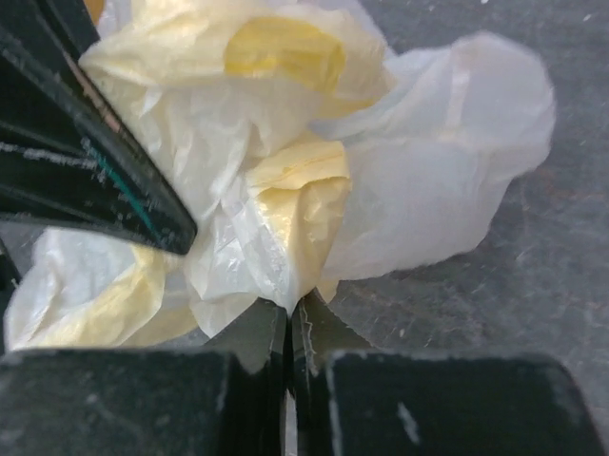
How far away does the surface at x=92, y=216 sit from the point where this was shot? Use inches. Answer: approximately 4.8 in
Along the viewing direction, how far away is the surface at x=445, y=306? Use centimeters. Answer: approximately 31.3 cm
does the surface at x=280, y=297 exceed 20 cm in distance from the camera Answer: no
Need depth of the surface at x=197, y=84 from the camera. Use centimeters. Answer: approximately 10.6 cm
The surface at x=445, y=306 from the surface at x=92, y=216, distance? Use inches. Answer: approximately 10.4 in
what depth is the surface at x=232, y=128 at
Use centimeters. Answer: approximately 11.4 cm
